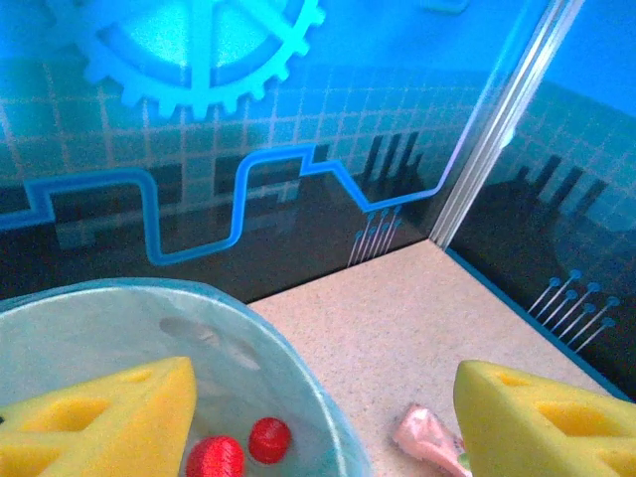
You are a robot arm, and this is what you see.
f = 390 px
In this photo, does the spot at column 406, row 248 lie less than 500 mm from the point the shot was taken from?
no

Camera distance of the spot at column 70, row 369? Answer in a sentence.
It's about 288 mm away.

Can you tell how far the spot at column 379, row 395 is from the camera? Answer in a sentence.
Its depth is about 591 mm.

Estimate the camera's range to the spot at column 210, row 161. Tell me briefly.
Roughly 457 mm.

